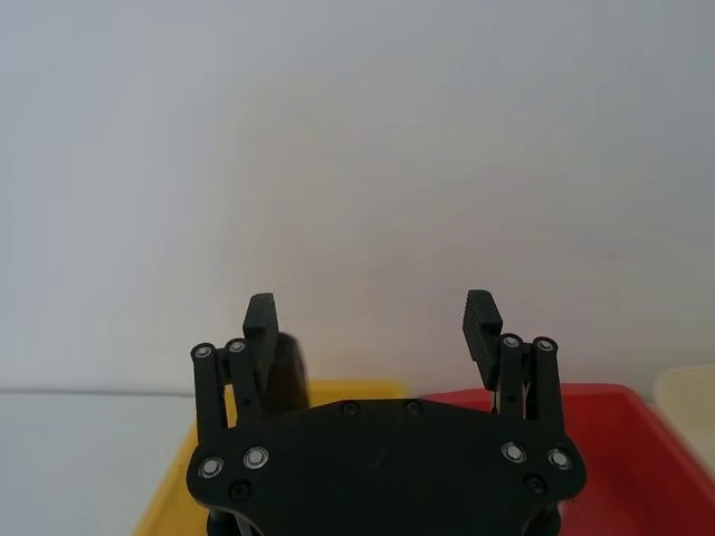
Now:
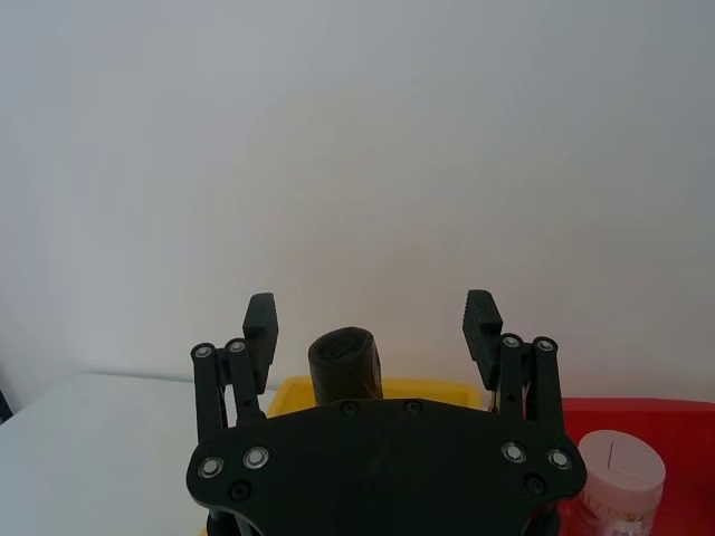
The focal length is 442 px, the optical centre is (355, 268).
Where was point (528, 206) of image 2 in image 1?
[451, 205]
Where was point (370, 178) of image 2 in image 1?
[294, 178]
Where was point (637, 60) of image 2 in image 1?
[545, 67]
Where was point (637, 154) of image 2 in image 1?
[548, 156]
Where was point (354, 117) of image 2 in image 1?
[275, 116]
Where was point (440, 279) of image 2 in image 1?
[368, 279]
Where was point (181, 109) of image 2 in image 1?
[88, 105]
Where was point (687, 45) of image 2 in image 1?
[588, 55]
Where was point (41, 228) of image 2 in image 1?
out of view
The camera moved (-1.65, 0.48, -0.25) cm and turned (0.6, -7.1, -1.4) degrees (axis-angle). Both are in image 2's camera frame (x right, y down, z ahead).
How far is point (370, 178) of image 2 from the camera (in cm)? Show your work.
Match in image 1: (294, 178)
Lens distortion: small
Corrected for the turn = (294, 178) rotated by (-0.6, 7.1, 1.4) degrees = (351, 183)
Disparity in x = 351 - 370 = -19 px
Pixels from centre = 351 - 355 = -4 px
Depth = (focal length · move right - pixels from centre · move ahead) / disparity = (442 · (-1.65) - (-4) · (-0.25)) / (-19) = (-729.3 - 1) / (-19) = -730.3 / (-19) = 38.4 cm
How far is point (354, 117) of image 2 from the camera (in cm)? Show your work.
Match in image 1: (275, 116)
Lens distortion: small
Corrected for the turn = (275, 116) rotated by (-0.6, 7.1, 1.4) degrees = (334, 122)
Disparity in x = 334 - 354 = -20 px
Pixels from centre = 334 - 355 = -21 px
Depth = (focal length · move right - pixels from centre · move ahead) / disparity = (442 · (-1.65) - (-21) · (-0.25)) / (-20) = (-729.3 - 5.25) / (-20) = -734.55 / (-20) = 36.7 cm
